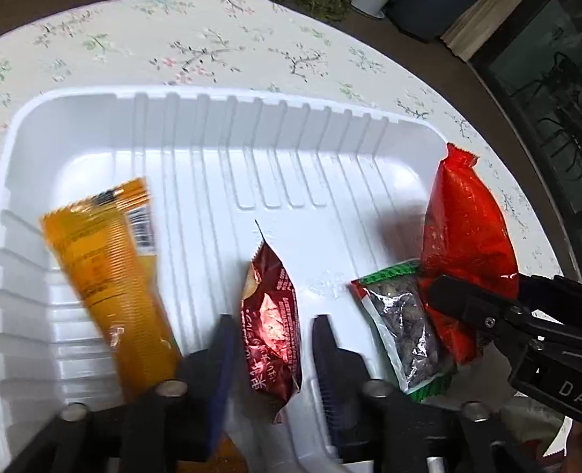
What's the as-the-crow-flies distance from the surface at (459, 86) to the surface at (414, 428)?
2.138 metres

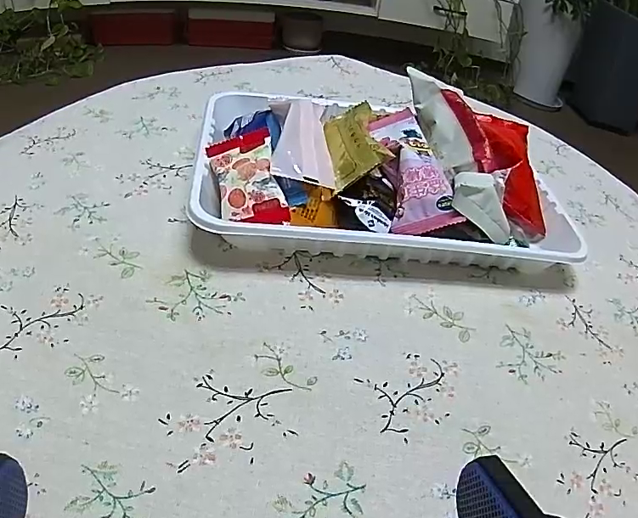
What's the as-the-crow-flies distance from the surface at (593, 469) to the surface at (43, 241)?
0.353 metres

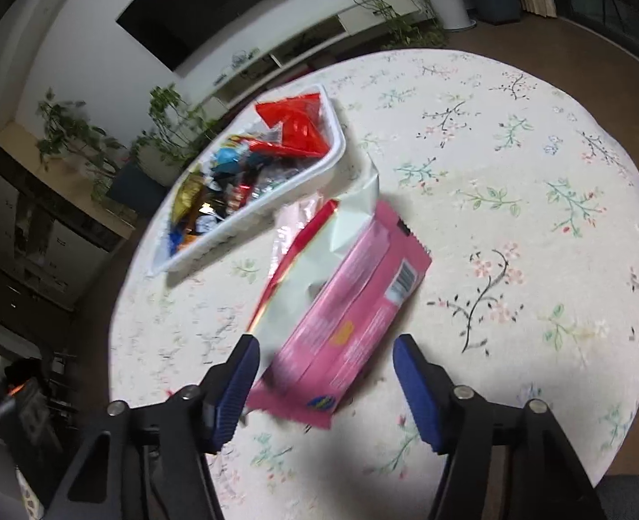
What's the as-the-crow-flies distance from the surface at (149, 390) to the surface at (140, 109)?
2.472 metres

